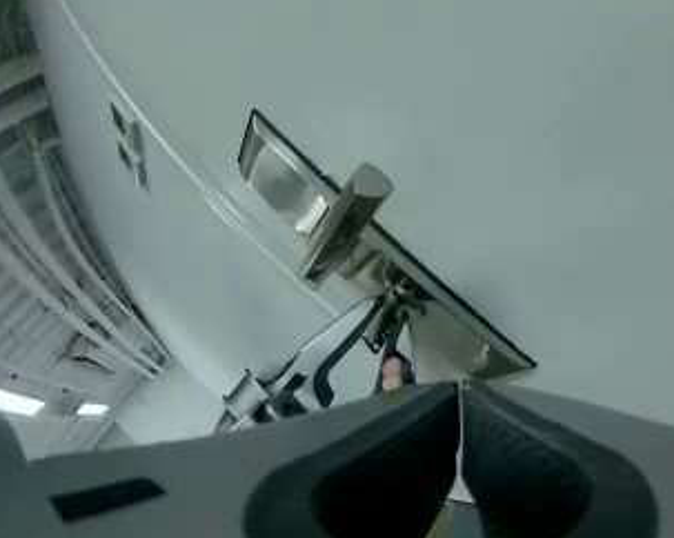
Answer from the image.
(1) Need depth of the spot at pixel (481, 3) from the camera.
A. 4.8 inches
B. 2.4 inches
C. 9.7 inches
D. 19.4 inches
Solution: A
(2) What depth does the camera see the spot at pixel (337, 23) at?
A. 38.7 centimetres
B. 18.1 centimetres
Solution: B
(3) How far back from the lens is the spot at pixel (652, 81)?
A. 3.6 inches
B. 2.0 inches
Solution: A
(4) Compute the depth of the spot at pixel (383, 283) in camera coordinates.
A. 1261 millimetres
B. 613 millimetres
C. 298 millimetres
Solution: C
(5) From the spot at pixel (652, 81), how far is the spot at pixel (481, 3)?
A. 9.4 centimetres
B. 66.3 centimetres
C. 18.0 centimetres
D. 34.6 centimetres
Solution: A
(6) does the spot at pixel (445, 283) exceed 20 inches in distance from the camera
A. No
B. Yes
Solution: A
